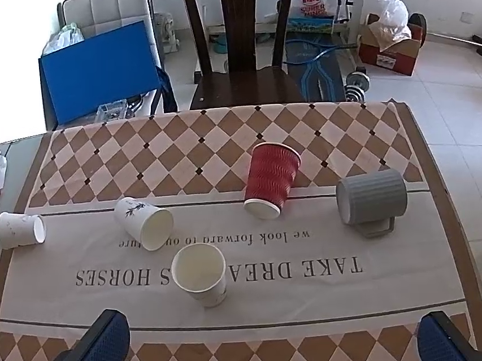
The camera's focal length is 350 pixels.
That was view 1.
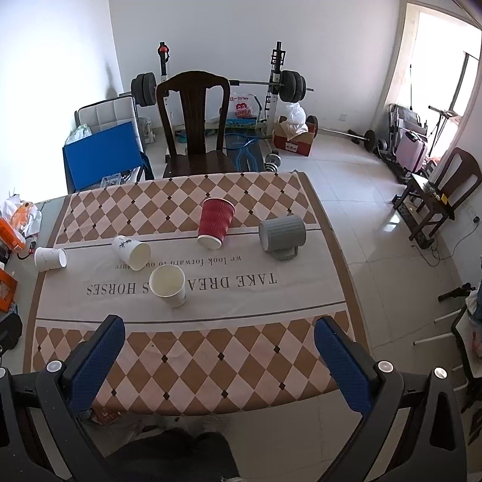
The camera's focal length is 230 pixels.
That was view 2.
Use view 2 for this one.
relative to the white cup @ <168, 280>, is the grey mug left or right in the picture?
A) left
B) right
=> B
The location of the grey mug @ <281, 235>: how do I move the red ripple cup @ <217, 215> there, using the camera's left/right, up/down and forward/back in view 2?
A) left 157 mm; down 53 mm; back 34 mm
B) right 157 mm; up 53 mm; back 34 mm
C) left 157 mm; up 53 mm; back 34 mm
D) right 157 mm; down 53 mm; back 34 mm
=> D
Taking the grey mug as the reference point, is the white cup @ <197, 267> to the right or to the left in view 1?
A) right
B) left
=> B
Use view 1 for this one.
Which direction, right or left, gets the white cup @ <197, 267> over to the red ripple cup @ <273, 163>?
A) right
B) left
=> A
